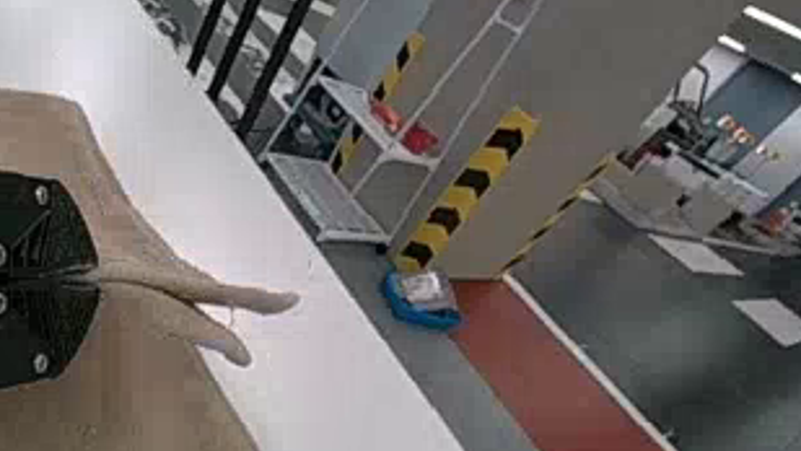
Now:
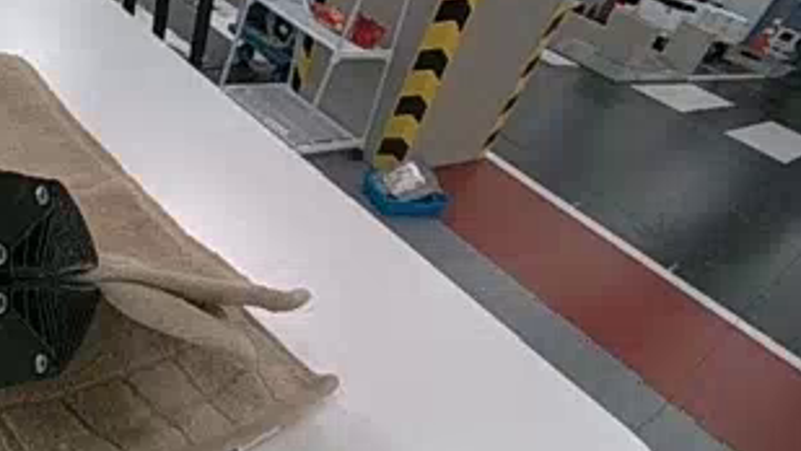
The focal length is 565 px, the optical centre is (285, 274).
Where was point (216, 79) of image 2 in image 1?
[259, 142]
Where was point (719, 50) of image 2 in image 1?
[734, 218]
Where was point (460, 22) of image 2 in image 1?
[510, 151]
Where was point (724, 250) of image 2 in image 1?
[718, 425]
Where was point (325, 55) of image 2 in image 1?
[373, 152]
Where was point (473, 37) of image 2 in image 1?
[519, 167]
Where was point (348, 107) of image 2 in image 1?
[384, 203]
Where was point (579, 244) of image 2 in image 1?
[579, 390]
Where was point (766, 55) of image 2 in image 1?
[777, 233]
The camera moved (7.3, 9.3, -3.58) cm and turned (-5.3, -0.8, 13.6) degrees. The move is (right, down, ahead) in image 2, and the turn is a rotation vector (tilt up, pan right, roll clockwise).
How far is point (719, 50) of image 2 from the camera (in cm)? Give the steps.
Match in image 1: (734, 218)
Lens distortion: small
Corrected for the turn = (734, 218) rotated by (5.3, 0.8, -13.6) degrees = (724, 55)
Disparity in x = 724 − 719 = 5 px, too small to triangulate
Estimated depth ≈ 874.5 cm
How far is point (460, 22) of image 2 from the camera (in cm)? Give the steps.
Match in image 1: (510, 151)
Lens distortion: small
Corrected for the turn = (510, 151) rotated by (5.3, 0.8, -13.6) degrees = (483, 42)
Disparity in x = 483 − 460 = 23 px
Pixels from centre = 483 − 285 = 198 px
Depth = (focal length × move right − pixels from centre × move ahead) / disparity = (565 × 7.3 − 198 × (-3.58)) / 23 = (4124.5 − (-708.84)) / 23 = 4833.34 / 23 = 210.1 cm
